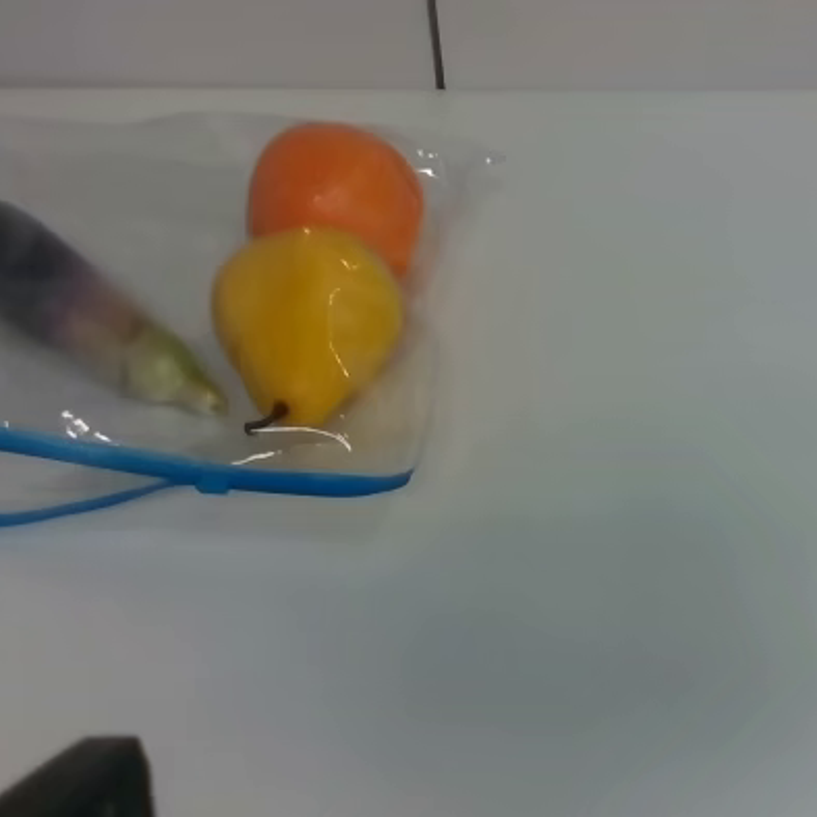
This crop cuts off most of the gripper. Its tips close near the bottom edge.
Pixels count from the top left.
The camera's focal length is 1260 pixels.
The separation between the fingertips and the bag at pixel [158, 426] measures 44.2 centimeters.
